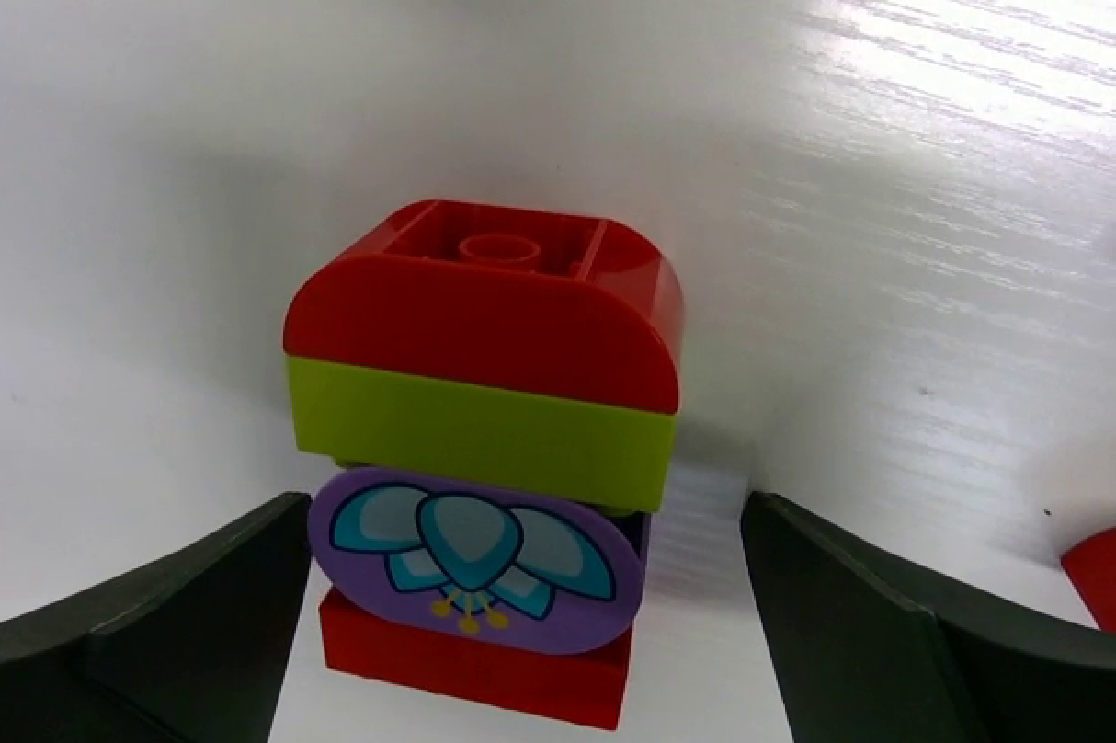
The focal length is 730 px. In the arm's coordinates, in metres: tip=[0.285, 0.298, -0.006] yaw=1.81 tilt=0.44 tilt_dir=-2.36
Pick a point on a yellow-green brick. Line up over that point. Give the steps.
Yellow-green brick: pixel (583, 451)
Going straight down, the gripper lands at: (527, 505)
Gap right in the image ~ 0.015 m
Gap up in the image ~ 0.028 m
Image right, in the arm's axes = (cos(yaw), sin(yaw)) = (cos(1.81), sin(1.81)) = (-0.237, 0.972)
Image up, in the arm's axes = (-sin(yaw), cos(yaw)) = (-0.972, -0.237)
Move = gap right * image right + gap up * image up = 0.015 * (-0.237, 0.972) + 0.028 * (-0.972, -0.237) = (-0.031, 0.008) m
Target = tip + move = (0.285, 0.298) + (-0.031, 0.008) = (0.254, 0.306) m
Distance to move = sqrt((-0.031)**2 + 0.008**2) = 0.032 m
Lined up before moving (within 0.02 m)? 0.032 >= 0.02, so no
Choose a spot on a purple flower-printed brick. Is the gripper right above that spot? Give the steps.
Purple flower-printed brick: pixel (493, 565)
Going straight down, the gripper lands at: (527, 505)
Gap right in the image ~ -0.001 m
Gap up in the image ~ 0.001 m
Image right, in the arm's axes = (cos(yaw), sin(yaw)) = (cos(1.81), sin(1.81)) = (-0.237, 0.972)
Image up, in the arm's axes = (-sin(yaw), cos(yaw)) = (-0.972, -0.237)
Move = gap right * image right + gap up * image up = -0.001 * (-0.237, 0.972) + 0.001 * (-0.972, -0.237) = (-0.001, -0.001) m
Target = tip + move = (0.285, 0.298) + (-0.001, -0.001) = (0.284, 0.297) m
Distance to move = sqrt((-0.001)**2 + (-0.001)**2) = 0.001 m
Lined up (within 0.02 m)? 0.001 < 0.02, so yes
